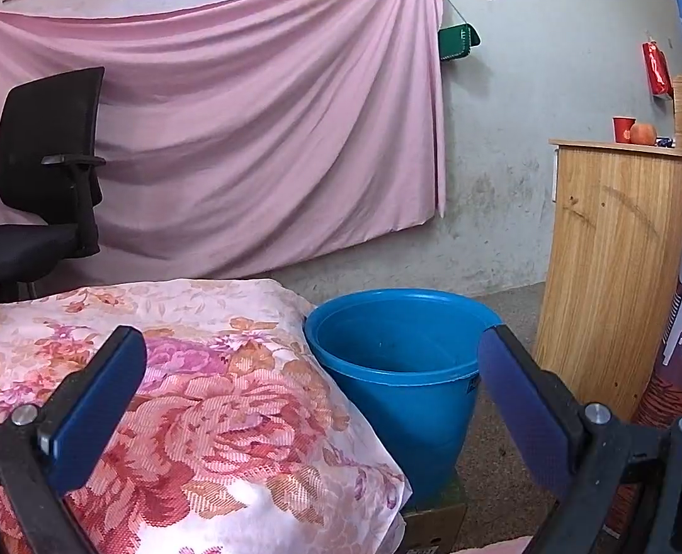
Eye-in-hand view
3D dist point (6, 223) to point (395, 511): 141 centimetres.
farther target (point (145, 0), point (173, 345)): Point (145, 0).
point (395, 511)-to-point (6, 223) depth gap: 70 centimetres.
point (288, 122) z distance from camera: 121 centimetres.
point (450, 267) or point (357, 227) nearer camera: Point (357, 227).
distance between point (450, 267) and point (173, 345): 143 centimetres.
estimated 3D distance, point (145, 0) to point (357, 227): 114 centimetres.
